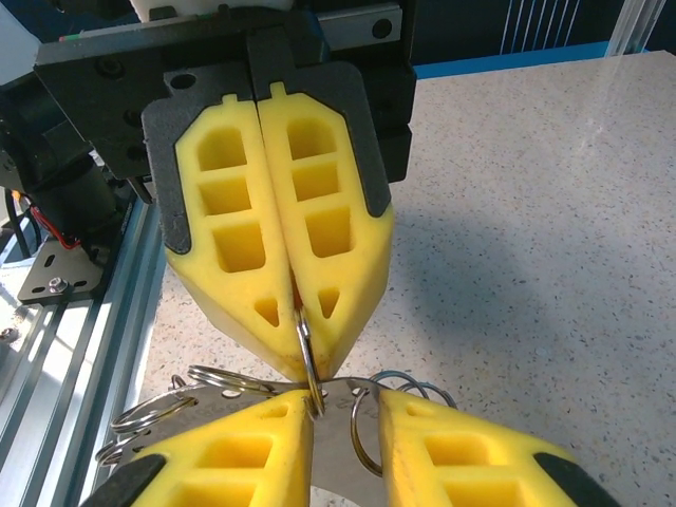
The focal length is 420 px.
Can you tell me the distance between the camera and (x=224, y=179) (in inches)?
3.62

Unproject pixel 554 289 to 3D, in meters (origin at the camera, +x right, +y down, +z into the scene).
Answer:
(0.169, 0.025, 0.323)

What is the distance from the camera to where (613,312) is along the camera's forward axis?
306mm

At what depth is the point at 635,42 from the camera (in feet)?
2.162

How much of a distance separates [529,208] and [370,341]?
21.2 centimetres

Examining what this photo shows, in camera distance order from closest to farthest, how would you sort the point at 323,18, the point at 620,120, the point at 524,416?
the point at 323,18 → the point at 524,416 → the point at 620,120

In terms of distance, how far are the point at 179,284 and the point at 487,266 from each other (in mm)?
261

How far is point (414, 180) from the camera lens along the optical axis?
1.426 ft

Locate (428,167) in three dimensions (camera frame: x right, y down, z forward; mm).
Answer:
(96, -98, 449)

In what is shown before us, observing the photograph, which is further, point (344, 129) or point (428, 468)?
point (344, 129)

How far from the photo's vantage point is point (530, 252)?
0.352 m

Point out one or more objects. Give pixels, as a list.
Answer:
- keyring [305,354]

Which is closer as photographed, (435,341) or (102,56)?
(102,56)

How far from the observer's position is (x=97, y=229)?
1.254ft

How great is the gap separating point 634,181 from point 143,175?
0.457 metres

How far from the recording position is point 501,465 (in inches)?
2.41

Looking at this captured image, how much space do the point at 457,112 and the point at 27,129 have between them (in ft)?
1.492

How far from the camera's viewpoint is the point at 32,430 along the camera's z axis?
10.63 inches
